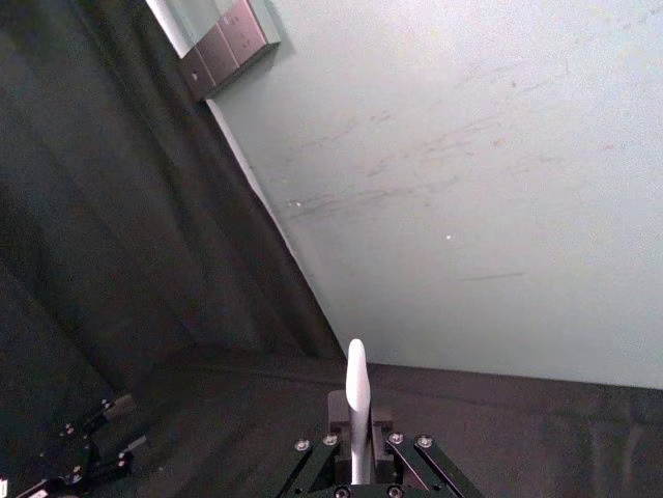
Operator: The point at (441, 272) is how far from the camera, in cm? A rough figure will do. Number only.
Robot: 79
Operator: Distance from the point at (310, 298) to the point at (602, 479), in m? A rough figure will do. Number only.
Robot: 0.76
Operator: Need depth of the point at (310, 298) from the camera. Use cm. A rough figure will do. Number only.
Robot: 101
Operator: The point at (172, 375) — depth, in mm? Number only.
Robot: 834
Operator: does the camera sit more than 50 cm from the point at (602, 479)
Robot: nope
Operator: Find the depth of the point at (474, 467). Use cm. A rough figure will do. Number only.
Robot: 35
